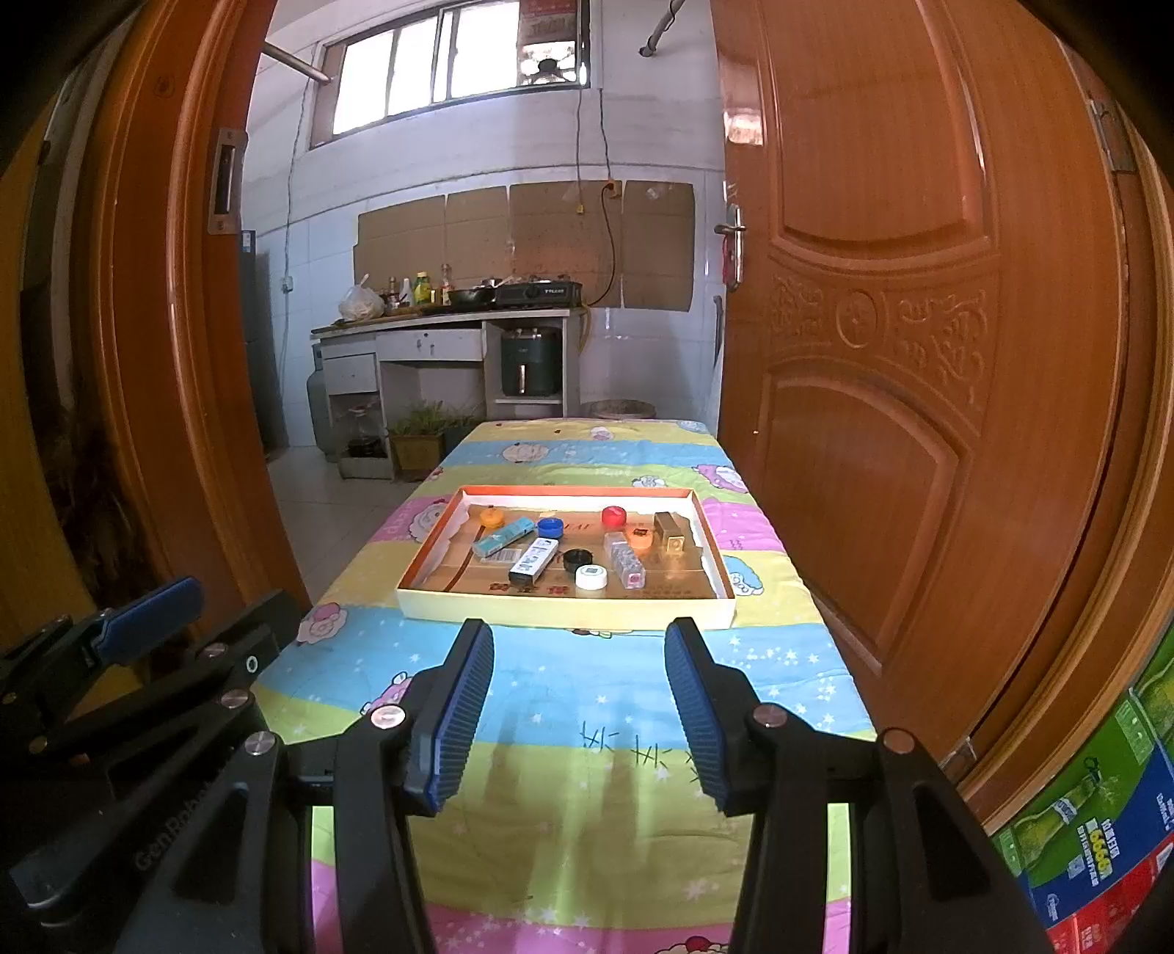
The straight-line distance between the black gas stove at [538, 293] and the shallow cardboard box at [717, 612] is 1.51m.
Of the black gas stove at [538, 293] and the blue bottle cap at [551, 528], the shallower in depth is the blue bottle cap.
